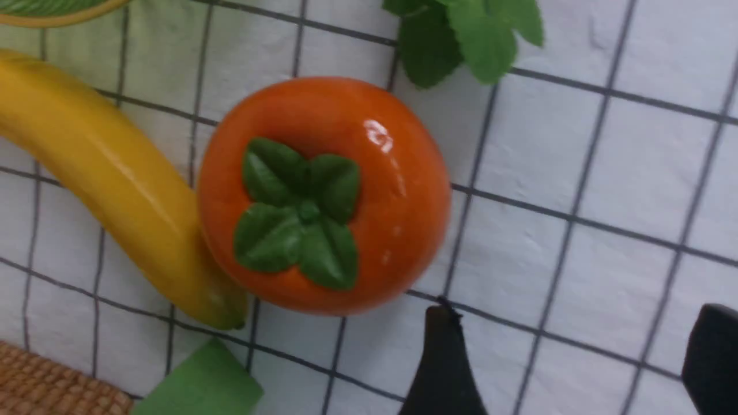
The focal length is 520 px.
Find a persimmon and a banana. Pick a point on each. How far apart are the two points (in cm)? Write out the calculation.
Persimmon: at (337, 117), depth ≈ 15.7 cm
Banana: at (60, 121), depth ≈ 20.2 cm
Difference in the image plane ≈ 11.0 cm
Depth difference = 20.2 - 15.7 = 4.5 cm
Distance = √(difference in the image plane² + depth difference²) = √(11.0² + 4.5²) = 11.9 cm
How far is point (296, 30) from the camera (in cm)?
20.9
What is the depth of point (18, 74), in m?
0.203
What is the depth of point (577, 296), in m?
0.201
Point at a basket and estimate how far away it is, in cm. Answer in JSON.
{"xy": [37, 18], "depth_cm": 18.4}
